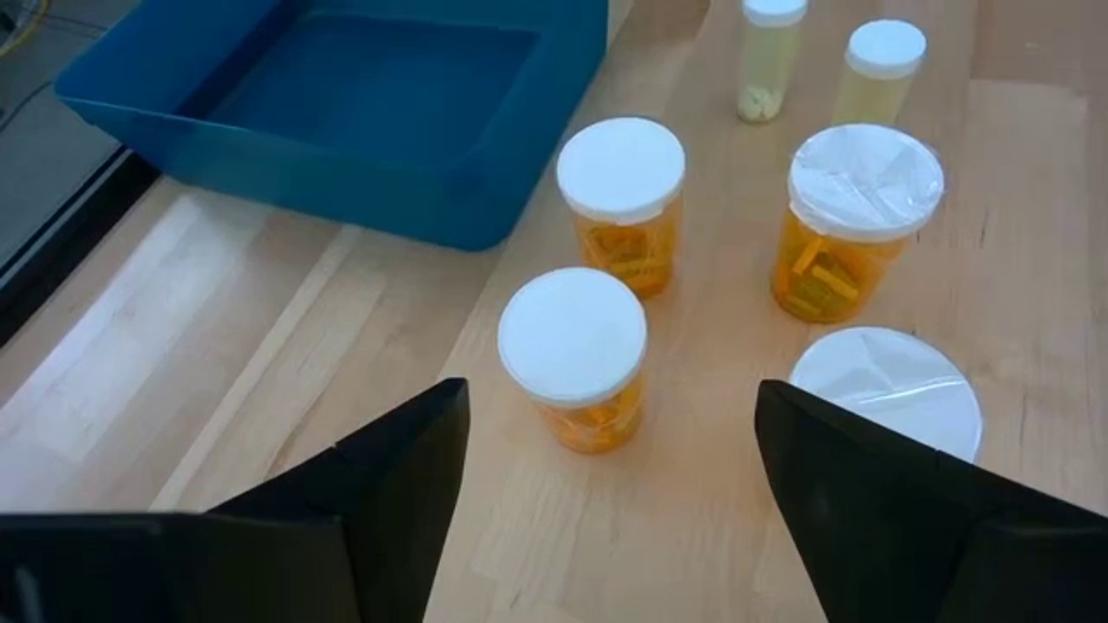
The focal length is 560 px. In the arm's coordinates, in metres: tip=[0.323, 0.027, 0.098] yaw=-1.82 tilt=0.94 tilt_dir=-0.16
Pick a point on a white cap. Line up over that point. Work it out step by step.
White cap: pixel (868, 369)
Going straight down, the gripper lands at: (626, 539)
Gap right in the image ~ 0.067 m
Gap up in the image ~ 0.024 m
Image right, in the arm's axes = (cos(yaw), sin(yaw)) = (cos(-1.82), sin(-1.82)) = (-0.247, -0.969)
Image up, in the arm's axes = (-sin(yaw), cos(yaw)) = (0.969, -0.247)
Move = gap right * image right + gap up * image up = 0.067 * (-0.247, -0.969) + 0.024 * (0.969, -0.247) = (0.007, -0.071) m
Target = tip + move = (0.323, 0.027) + (0.007, -0.071) = (0.330, -0.044) m
Distance to move = sqrt(0.007**2 + (-0.071)**2) = 0.071 m
Lined up to begin with (within 0.02 m)? 0.071 >= 0.02, so no
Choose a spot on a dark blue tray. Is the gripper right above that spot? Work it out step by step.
Dark blue tray: pixel (371, 113)
Going straight down, the gripper lands at: (626, 539)
Gap right in the image ~ -0.140 m
Gap up in the image ~ 0.248 m
Image right, in the arm's axes = (cos(yaw), sin(yaw)) = (cos(-1.82), sin(-1.82)) = (-0.247, -0.969)
Image up, in the arm's axes = (-sin(yaw), cos(yaw)) = (0.969, -0.247)
Move = gap right * image right + gap up * image up = -0.140 * (-0.247, -0.969) + 0.248 * (0.969, -0.247) = (0.275, 0.074) m
Target = tip + move = (0.323, 0.027) + (0.275, 0.074) = (0.598, 0.101) m
Distance to move = sqrt(0.275**2 + 0.074**2) = 0.285 m
Lined up (within 0.02 m)? 0.285 >= 0.02, so no
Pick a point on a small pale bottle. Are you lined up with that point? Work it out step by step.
Small pale bottle: pixel (887, 49)
Going straight down, the gripper lands at: (626, 539)
Gap right in the image ~ 0.114 m
Gap up in the image ~ 0.162 m
Image right, in the arm's axes = (cos(yaw), sin(yaw)) = (cos(-1.82), sin(-1.82)) = (-0.247, -0.969)
Image up, in the arm's axes = (-sin(yaw), cos(yaw)) = (0.969, -0.247)
Move = gap right * image right + gap up * image up = 0.114 * (-0.247, -0.969) + 0.162 * (0.969, -0.247) = (0.129, -0.150) m
Target = tip + move = (0.323, 0.027) + (0.129, -0.150) = (0.452, -0.123) m
Distance to move = sqrt(0.129**2 + (-0.150)**2) = 0.198 m
Lined up (within 0.02 m)? 0.198 >= 0.02, so no
